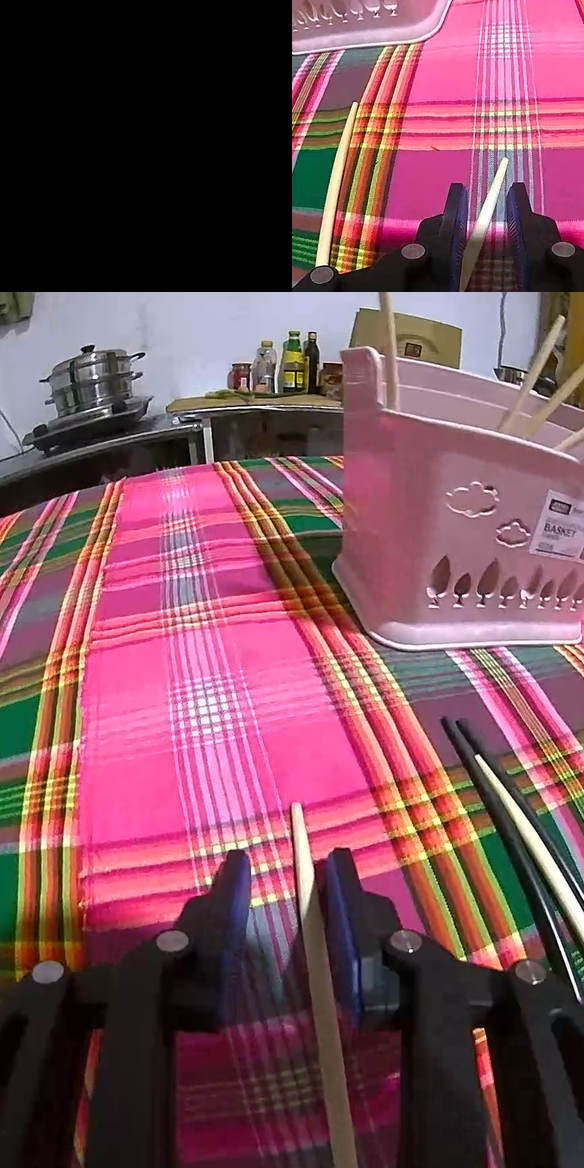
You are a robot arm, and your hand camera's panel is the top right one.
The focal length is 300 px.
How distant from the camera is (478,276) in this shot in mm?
113

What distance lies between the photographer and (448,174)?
0.461ft

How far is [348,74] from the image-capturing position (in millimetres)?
200

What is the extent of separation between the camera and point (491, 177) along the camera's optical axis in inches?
5.27

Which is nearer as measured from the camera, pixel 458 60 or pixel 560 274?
pixel 560 274

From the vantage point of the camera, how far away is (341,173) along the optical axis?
154 millimetres

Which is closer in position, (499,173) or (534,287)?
(534,287)

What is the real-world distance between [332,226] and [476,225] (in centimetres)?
7.1

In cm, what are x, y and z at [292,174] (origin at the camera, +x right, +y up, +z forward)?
(-8.8, -1.8, 16.5)

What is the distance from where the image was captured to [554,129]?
138 millimetres

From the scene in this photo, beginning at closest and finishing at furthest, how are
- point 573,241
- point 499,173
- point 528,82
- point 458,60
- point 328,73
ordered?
point 573,241, point 499,173, point 528,82, point 458,60, point 328,73

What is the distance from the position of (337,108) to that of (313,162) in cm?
3.9

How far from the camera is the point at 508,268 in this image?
11.2cm

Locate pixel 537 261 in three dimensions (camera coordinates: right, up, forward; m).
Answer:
(0.027, -0.033, 0.077)

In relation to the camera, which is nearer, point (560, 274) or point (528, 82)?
point (560, 274)

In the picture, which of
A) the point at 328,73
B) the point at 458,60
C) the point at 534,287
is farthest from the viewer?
the point at 328,73

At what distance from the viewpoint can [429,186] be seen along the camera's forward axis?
0.458 ft

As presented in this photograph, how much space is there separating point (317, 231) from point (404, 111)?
82 millimetres

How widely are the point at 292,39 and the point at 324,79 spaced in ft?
0.23

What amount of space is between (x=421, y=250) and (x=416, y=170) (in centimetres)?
6.8

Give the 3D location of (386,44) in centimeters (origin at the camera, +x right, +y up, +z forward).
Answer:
(-3.9, 7.2, 20.7)

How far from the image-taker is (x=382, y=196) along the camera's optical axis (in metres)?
0.14
